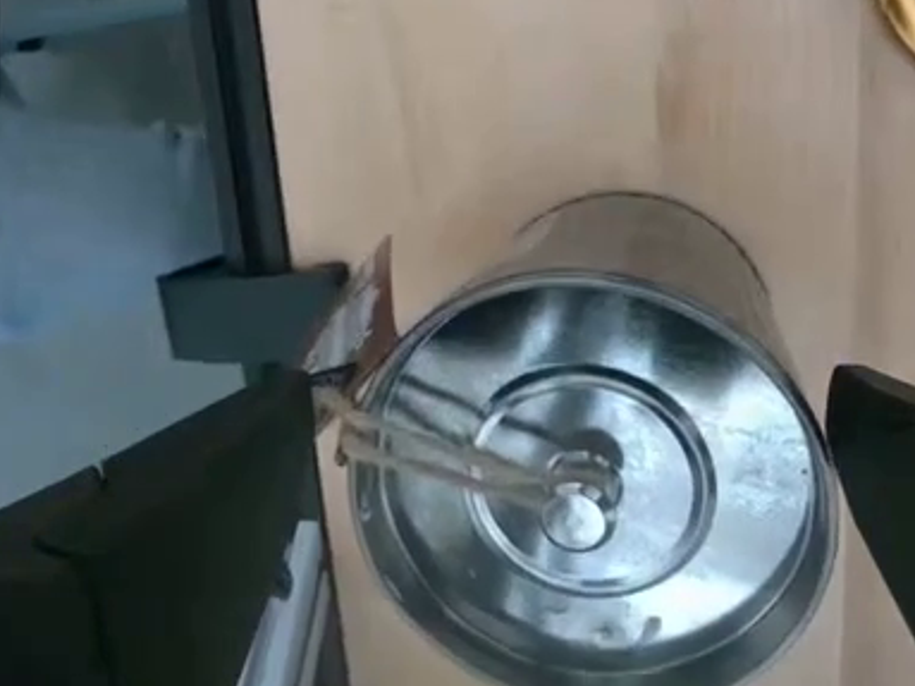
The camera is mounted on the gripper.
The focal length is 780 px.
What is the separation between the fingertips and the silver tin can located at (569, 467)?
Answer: 1.1 centimetres
